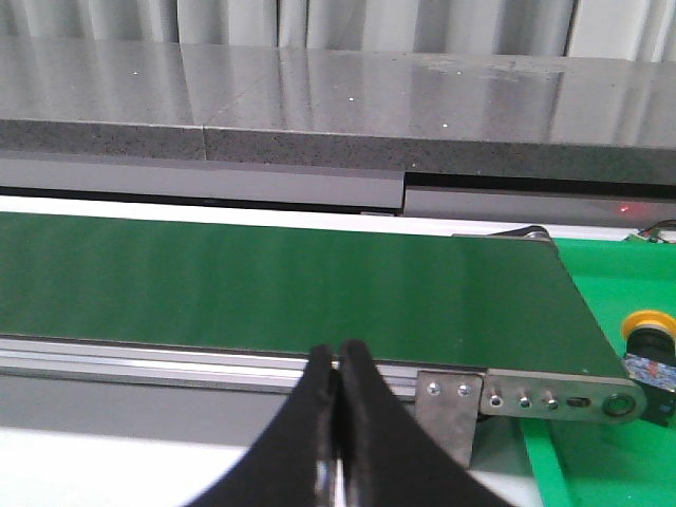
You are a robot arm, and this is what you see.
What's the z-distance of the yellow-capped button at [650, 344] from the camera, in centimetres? 35.7 centimetres
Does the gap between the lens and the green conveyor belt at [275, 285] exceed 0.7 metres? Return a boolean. false
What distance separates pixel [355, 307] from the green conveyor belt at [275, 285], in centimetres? 5.7 centimetres
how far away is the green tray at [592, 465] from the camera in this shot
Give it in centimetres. 30.3 centimetres
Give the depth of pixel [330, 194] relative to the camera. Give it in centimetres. 59.3 centimetres
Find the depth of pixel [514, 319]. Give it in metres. 0.312 metres
